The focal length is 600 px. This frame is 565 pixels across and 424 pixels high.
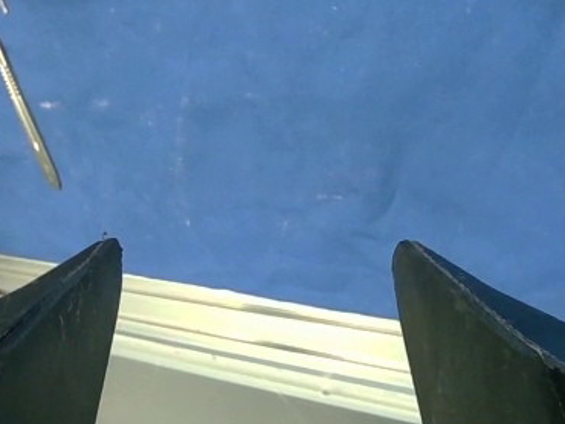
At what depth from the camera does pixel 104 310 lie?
0.13 m

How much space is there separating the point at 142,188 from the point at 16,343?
0.29 meters

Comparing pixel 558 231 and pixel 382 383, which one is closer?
pixel 558 231

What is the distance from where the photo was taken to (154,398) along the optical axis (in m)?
0.51

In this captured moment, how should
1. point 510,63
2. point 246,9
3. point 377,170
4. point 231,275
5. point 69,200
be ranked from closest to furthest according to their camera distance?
point 510,63
point 246,9
point 377,170
point 231,275
point 69,200

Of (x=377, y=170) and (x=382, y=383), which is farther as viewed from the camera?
(x=382, y=383)

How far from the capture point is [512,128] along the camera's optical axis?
0.826 feet

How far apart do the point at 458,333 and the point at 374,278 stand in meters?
0.23

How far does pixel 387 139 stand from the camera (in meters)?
0.28

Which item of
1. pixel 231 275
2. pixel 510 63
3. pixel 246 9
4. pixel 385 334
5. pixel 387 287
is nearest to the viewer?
pixel 510 63

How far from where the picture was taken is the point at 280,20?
0.871 ft

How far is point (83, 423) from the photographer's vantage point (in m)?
0.12

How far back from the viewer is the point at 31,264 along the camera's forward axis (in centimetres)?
47.8

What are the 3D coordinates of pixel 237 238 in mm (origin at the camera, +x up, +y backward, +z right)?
(-15, -359, -27)

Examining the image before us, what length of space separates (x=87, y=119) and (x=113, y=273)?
24.0cm

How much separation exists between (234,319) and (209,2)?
0.22 meters

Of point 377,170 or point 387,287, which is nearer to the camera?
point 377,170

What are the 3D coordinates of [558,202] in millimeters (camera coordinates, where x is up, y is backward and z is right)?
(5, -261, 118)

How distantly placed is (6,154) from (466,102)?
0.31 meters

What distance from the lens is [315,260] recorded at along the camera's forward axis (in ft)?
1.12

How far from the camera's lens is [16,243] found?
1.533ft

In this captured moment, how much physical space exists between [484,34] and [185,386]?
0.36 metres

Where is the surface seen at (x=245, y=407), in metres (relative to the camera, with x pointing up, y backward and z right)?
(-0.147, -0.460, -0.029)
